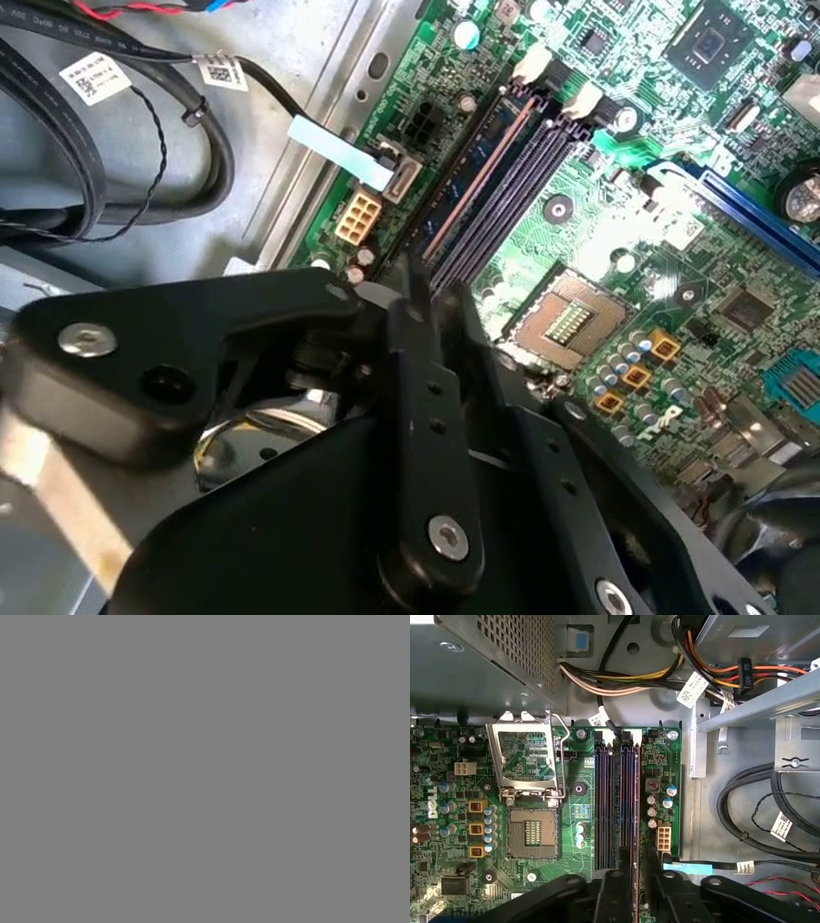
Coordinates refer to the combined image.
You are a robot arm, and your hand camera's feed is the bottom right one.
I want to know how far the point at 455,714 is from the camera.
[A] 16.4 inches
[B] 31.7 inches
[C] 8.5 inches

C

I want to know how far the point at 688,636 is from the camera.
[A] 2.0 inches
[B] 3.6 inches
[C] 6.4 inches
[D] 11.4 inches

C

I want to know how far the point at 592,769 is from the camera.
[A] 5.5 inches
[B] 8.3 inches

B

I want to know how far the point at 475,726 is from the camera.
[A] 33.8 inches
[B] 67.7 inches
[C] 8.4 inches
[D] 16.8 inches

C

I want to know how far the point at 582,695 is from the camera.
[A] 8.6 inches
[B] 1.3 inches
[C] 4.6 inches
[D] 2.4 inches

A

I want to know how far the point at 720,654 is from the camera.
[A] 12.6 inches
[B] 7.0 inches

B

